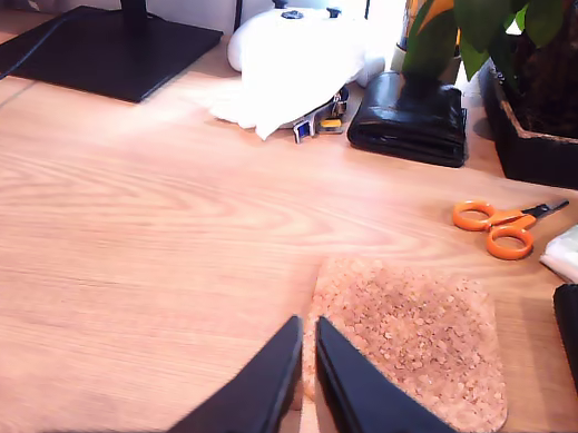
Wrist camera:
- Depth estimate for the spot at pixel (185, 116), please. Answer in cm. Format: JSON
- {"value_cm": 44.1}
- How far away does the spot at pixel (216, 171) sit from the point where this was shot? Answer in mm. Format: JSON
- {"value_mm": 378}
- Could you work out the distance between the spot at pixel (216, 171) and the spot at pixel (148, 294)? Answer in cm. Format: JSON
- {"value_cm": 12.6}
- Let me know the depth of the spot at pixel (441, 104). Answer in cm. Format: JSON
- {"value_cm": 43.2}
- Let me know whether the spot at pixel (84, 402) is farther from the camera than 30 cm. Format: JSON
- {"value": false}
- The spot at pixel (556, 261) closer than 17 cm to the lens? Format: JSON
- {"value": false}
